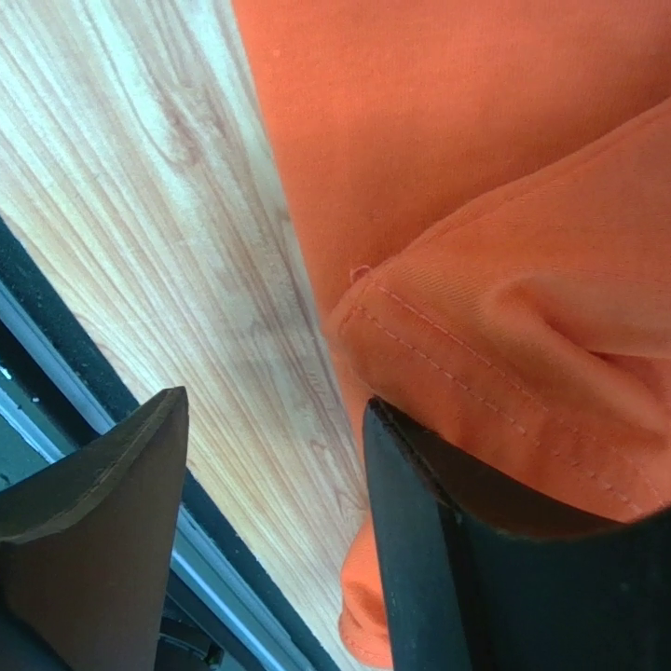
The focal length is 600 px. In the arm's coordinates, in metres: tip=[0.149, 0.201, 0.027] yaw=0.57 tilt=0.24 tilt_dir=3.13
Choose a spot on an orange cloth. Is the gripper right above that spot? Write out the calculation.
Orange cloth: at (578, 169)
Where the gripper would land: (286, 351)
Gap right in the picture ≈ 0.054 m
Gap up in the picture ≈ 0.063 m
Picture right, in the arm's axes = (cos(yaw), sin(yaw)) = (cos(0.57), sin(0.57)) = (0.842, 0.540)
Picture up, in the arm's axes = (-sin(yaw), cos(yaw)) = (-0.540, 0.842)
Move = gap right × picture right + gap up × picture up = 0.054 × (0.842, 0.540) + 0.063 × (-0.540, 0.842) = (0.011, 0.082) m
New position = tip + move = (0.149, 0.201) + (0.011, 0.082) = (0.160, 0.283) m
Length of the move = √(0.011² + 0.082²) = 0.083 m
Lined up (within 0.02 m)? 0.083 ≥ 0.02, so no
